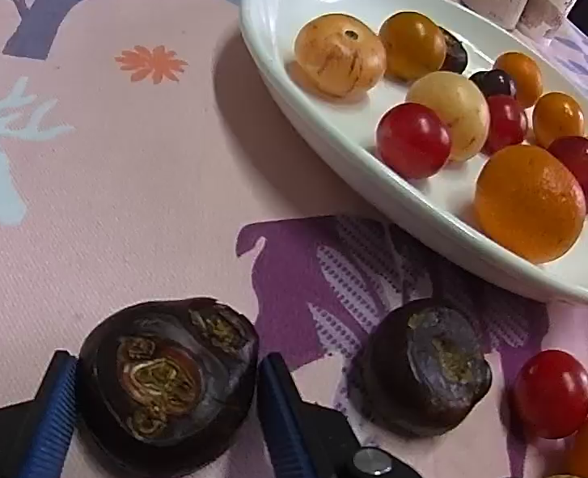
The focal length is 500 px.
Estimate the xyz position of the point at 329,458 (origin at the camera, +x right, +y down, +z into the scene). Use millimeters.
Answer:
(8, 39, 83)

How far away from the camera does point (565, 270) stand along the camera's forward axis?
20.6 cm

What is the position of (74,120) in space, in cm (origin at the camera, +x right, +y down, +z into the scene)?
(-8.4, -4.7, 17.7)

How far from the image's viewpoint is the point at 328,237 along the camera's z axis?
0.179 metres

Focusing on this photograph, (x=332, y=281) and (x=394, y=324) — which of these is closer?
(x=394, y=324)

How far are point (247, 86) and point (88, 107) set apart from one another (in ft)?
0.245

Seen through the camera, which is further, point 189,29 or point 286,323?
point 189,29

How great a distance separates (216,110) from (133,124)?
0.038 meters

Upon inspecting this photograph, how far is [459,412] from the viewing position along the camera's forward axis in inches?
5.11

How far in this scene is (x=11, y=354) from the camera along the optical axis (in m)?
0.113

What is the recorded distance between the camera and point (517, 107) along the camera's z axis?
0.235m

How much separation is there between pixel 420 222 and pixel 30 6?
233 mm

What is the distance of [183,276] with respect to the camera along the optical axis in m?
0.149

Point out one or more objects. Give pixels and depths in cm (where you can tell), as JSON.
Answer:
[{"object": "white oval plate", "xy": [260, 16], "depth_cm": 20.8}, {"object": "red plum", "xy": [552, 394], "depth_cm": 14.1}, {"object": "dark water chestnut", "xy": [167, 384]}]

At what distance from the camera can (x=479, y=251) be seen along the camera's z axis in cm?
14.8

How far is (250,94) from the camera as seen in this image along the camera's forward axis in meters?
0.220

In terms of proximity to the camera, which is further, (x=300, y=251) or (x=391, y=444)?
(x=300, y=251)

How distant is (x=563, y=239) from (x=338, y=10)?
190 mm
